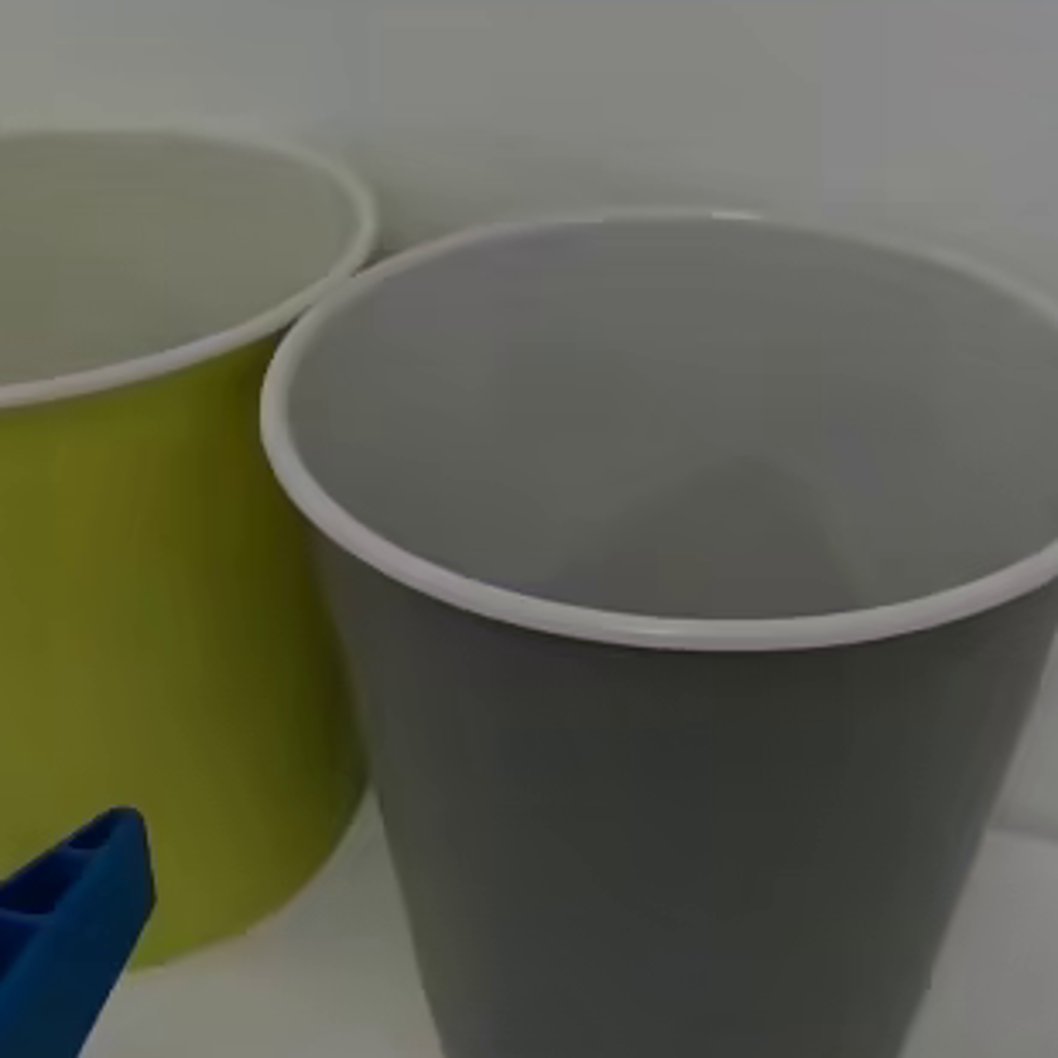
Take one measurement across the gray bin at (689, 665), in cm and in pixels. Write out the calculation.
Physical span ≈ 26.3 cm
Edges: (446, 1049), (783, 228)
Span in pixels = sqrt((783 - 446)^2 + (1049 - 228)^2) = 887 px
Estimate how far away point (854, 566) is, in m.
0.428
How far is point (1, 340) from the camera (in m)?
0.470
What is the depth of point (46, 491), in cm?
32.7
